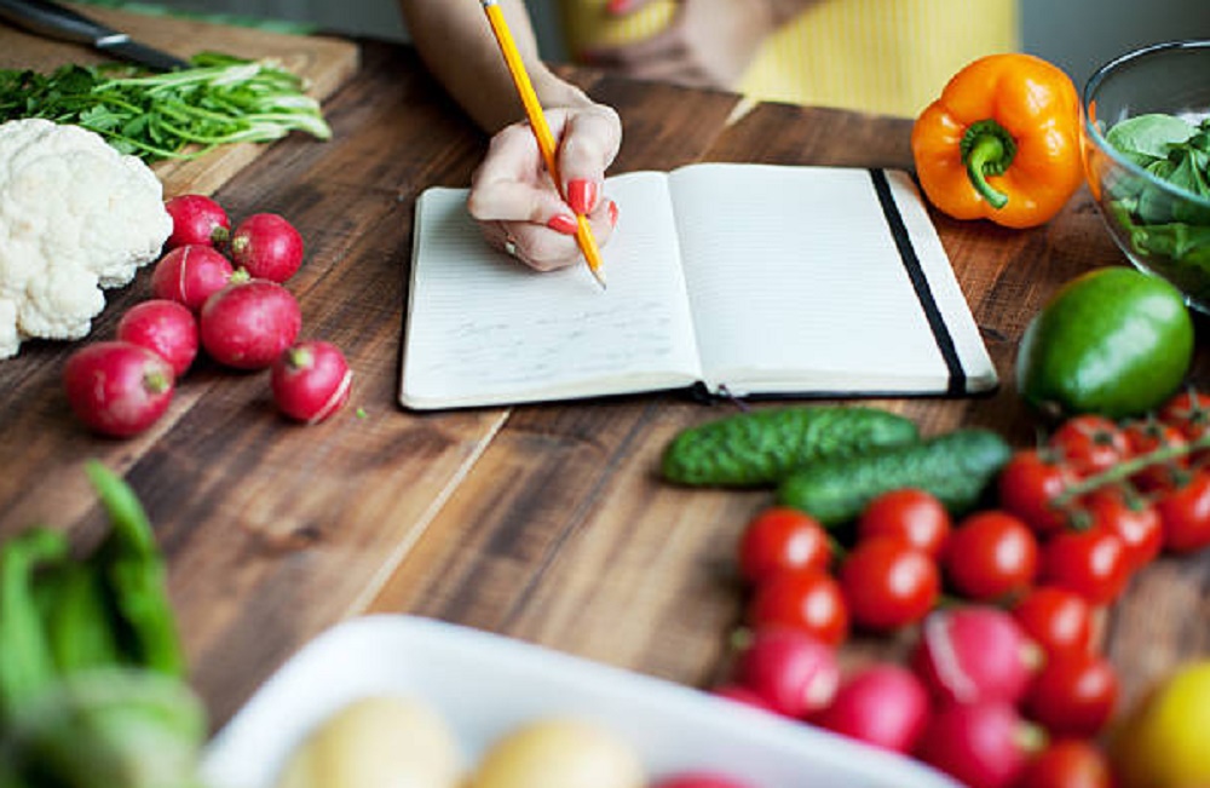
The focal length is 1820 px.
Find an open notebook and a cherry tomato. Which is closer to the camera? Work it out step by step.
Open notebook: pixel (699, 294), depth ≈ 84.1 cm
Cherry tomato: pixel (801, 604), depth ≈ 66.2 cm
Compare the depths: 66.2 < 84.1
Closer to the camera: cherry tomato
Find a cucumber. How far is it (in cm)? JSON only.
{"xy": [778, 442], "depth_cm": 73.7}
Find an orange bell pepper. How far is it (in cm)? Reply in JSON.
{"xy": [1001, 142], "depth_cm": 89.0}
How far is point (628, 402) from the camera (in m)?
0.80
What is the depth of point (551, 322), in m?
0.83
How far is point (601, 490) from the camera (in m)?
0.75
